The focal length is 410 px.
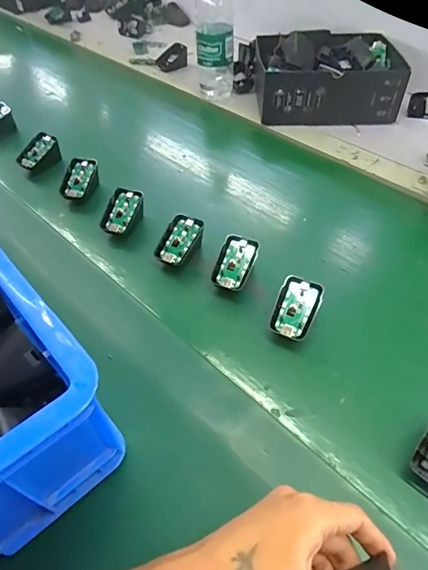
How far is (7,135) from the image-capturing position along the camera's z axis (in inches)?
29.77

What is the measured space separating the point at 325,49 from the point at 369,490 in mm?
713

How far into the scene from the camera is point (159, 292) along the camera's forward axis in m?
0.512

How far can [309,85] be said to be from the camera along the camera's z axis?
27.16 inches

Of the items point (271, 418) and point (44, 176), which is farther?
point (44, 176)

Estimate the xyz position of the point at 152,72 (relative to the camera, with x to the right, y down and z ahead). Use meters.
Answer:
(-0.139, -0.477, 0.930)

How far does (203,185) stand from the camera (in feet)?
2.143

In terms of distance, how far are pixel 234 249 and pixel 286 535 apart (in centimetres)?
32.7

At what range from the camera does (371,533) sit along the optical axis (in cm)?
26.7

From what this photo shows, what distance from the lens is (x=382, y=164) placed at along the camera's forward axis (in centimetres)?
65.4

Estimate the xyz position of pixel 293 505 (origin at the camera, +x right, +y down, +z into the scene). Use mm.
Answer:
(49, 137, 257)

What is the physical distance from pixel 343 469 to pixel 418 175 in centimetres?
46.0

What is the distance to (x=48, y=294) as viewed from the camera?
51.3 centimetres

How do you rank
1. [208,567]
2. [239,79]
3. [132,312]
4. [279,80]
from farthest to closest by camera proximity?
[239,79]
[279,80]
[132,312]
[208,567]

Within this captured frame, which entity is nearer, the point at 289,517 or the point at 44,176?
the point at 289,517

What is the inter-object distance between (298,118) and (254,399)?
1.720 feet

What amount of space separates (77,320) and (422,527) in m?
0.392

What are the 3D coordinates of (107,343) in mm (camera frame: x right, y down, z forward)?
(-118, 65, 459)

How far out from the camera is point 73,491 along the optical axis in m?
0.348

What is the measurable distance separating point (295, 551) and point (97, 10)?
144.2cm

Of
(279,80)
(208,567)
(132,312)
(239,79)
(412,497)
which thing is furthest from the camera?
(239,79)

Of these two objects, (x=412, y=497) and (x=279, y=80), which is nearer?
(x=412, y=497)

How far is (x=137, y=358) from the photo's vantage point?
1.460 ft
